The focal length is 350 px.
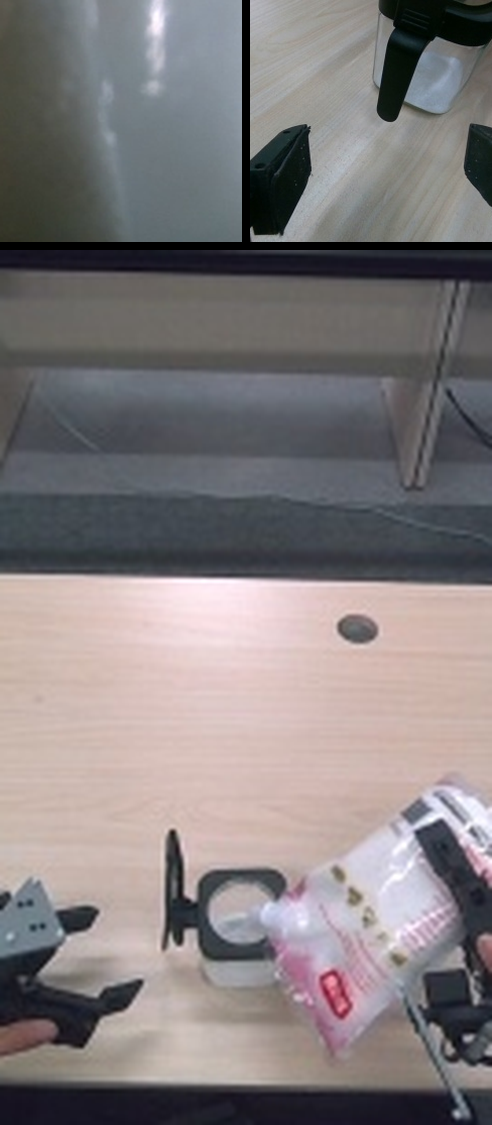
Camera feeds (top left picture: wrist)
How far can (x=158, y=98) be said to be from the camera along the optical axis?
0.06m

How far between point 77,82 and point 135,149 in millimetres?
14

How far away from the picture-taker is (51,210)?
2.26 inches

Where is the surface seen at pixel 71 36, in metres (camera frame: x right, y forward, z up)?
(-0.007, 0.048, 0.012)

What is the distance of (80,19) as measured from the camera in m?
0.05

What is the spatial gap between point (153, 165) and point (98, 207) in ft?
0.04

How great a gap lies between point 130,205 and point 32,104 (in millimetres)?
23

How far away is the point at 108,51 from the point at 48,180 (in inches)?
0.88

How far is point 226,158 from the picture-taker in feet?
0.20

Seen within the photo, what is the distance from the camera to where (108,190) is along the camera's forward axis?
57 mm

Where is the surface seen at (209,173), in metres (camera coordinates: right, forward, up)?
(0.015, 0.061, -0.009)

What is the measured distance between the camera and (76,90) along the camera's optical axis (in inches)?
2.00

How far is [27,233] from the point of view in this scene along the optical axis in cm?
5.9

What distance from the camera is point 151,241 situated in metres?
0.06

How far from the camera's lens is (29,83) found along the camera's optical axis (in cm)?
5.0

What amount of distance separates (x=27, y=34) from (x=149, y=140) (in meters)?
0.03

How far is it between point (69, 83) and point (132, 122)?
12 millimetres

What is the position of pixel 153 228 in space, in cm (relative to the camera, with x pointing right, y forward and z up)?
(0.5, 6.0, -1.8)
